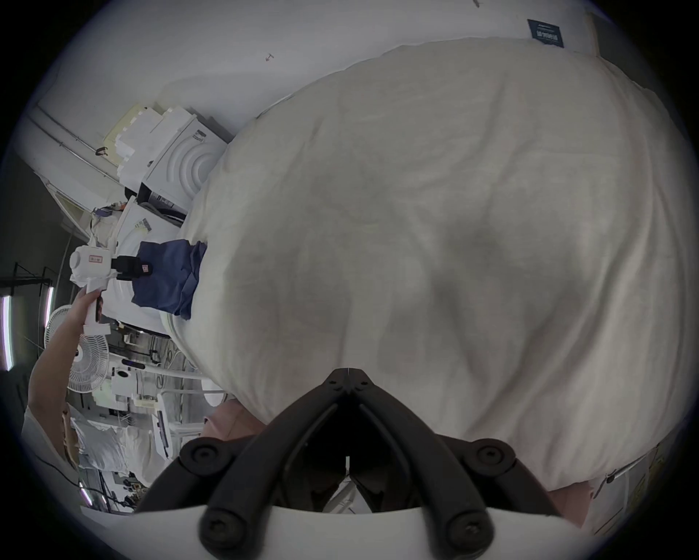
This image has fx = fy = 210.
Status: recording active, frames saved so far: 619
Tell which is farther away: the point at x=418, y=124 or the point at x=478, y=199. the point at x=418, y=124
The point at x=478, y=329 closer than the spot at x=453, y=226? Yes or no? yes
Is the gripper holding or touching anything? The closed gripper doesn't appear to be holding anything.
Which one is deeper in the image, the point at x=217, y=395 or the point at x=418, y=247? the point at x=217, y=395
Straight-line distance, the point at x=418, y=247 to the spot at x=453, y=226? (Unit: cm) 3.5 centimeters
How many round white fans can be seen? one
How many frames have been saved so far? 619 frames
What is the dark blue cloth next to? the large cream-coloured fabric
